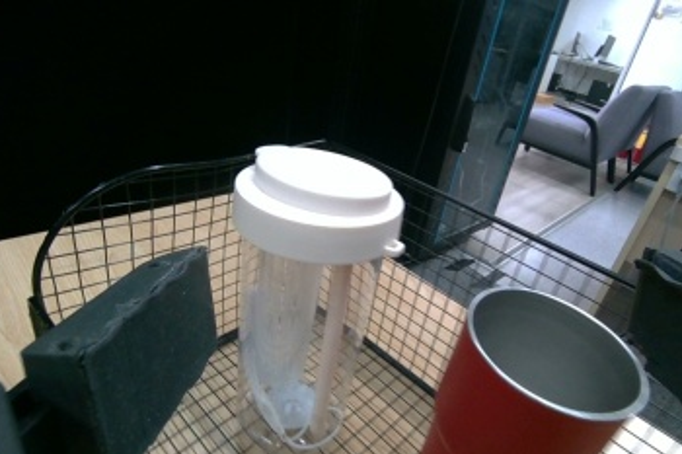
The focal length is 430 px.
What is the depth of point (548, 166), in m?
3.41
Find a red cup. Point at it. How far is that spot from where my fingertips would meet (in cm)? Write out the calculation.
Where the fingertips would meet: at (418, 258), depth ≈ 11.2 cm
Red cup: at (544, 386), depth ≈ 24.4 cm
Forward = object depth − fingertip depth = 24.4 − 11.2 = 13.2 cm
Right of the fingertips ≈ 8.4 cm
Down from the fingertips ≈ 8.2 cm
Straight-line distance = √(forward² + right² + down²) = √(13.2² + 8.4² + 8.2²) = 17.7 cm
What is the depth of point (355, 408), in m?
0.31
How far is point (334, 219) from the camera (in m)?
0.19
